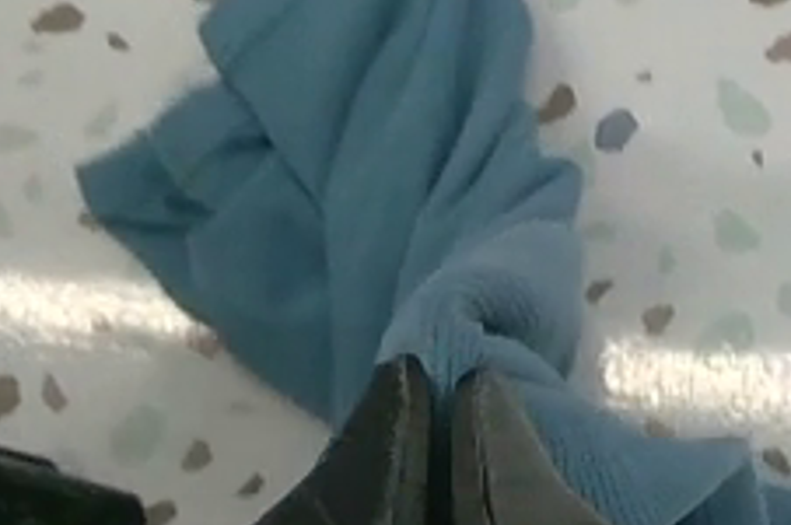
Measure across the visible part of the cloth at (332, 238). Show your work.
Real span ~ 12.5 cm
Opposite edges: (211, 331), (526, 92)
Span in pixels = sqrt((526 - 211)**2 + (331 - 92)**2) = 395 px
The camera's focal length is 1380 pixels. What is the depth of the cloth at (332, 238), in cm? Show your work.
Depth = focal length * real span / span in pixels = 1380 * 12.5 / 395 = 43.7 cm
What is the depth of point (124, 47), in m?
0.477
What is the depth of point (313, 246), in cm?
43.1
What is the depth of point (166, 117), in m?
0.457
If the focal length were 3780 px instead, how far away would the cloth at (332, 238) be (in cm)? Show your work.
Depth = focal length * real span / span in pixels = 3780 * 12.5 / 395 = 119.6 cm
